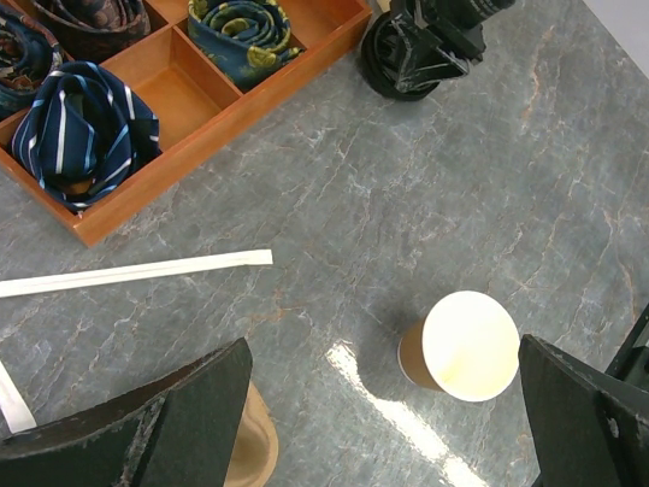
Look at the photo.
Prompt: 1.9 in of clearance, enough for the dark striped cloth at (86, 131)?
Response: no

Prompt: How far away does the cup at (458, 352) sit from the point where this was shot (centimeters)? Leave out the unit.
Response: 37.9

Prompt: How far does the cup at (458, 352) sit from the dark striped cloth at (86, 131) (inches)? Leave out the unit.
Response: 12.6

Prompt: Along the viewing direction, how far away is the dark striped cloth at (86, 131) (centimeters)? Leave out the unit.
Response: 33.4

